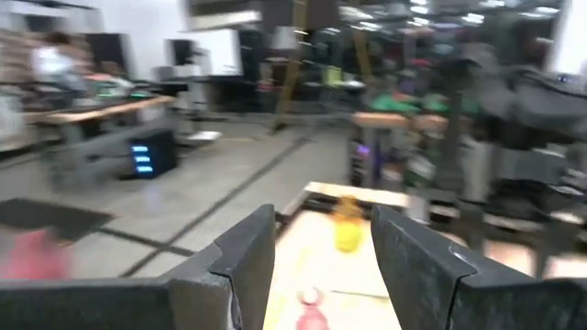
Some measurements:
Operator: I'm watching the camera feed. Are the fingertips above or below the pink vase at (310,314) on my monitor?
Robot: The fingertips appear above the pink vase at (310,314) in the image.
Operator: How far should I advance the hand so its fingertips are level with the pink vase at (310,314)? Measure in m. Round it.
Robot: That'd be 0.23 meters.
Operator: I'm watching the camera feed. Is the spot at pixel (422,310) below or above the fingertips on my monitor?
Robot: In the image, the spot at pixel (422,310) is below the fingertips.
